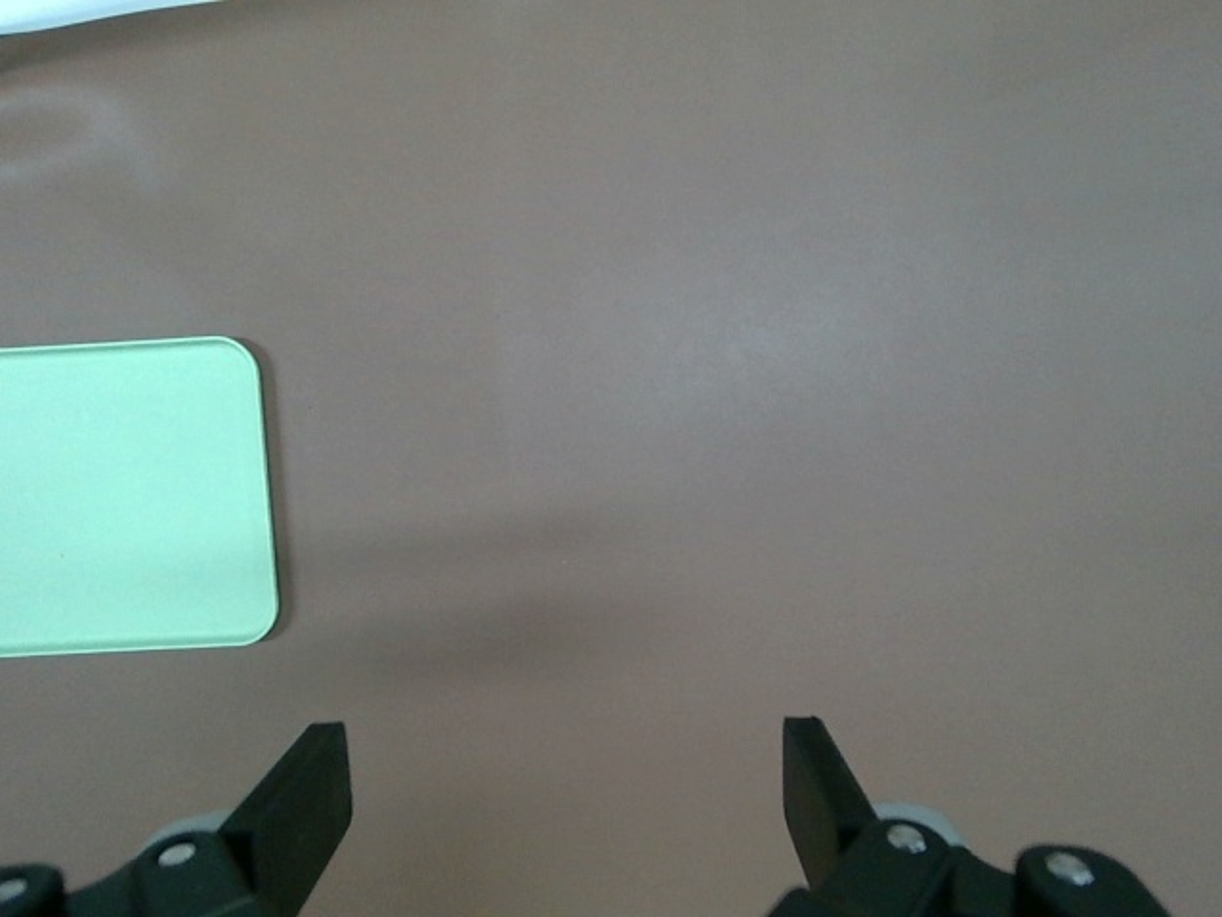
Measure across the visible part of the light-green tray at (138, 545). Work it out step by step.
Real size ≈ 26.7 cm
Edges: (125, 343), (139, 649)
Size in pixels = √((139 - 125)² + (649 - 343)²) = 306 px
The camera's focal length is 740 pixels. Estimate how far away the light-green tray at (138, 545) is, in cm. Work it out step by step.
Distance = focal length × real size / size in pixels = 740 × 26.7 / 306 = 64.6 cm
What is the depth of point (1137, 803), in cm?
64.0
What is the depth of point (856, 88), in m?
0.604
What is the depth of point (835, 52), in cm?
60.2
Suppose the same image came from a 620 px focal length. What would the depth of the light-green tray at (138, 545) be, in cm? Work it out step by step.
Distance = focal length × real size / size in pixels = 620 × 26.7 / 306 = 54.1 cm
